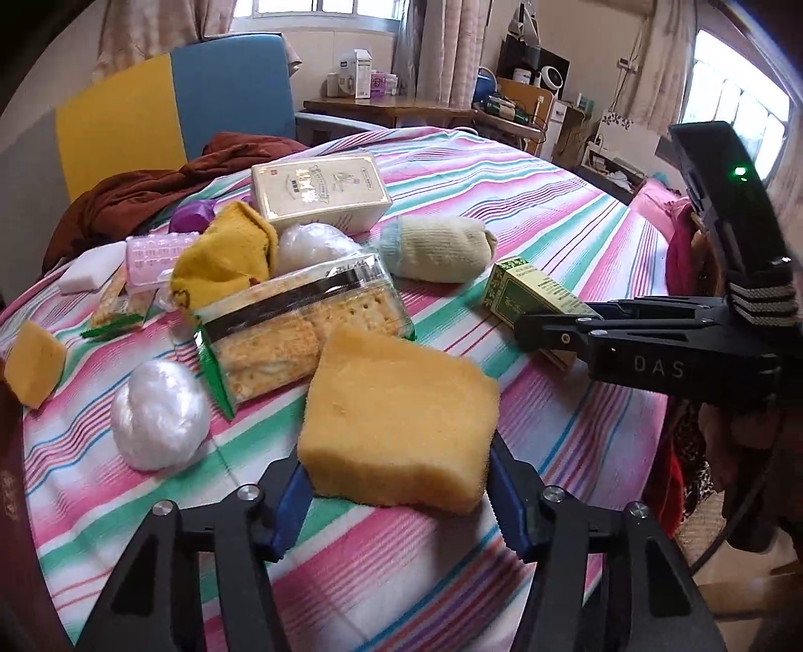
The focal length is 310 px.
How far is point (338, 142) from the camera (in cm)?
39.9
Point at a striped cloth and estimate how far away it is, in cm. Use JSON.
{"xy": [369, 578], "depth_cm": 9.2}
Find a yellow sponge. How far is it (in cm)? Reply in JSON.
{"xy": [400, 417], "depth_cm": 10.6}
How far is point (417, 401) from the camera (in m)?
0.110
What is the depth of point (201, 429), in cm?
9.8
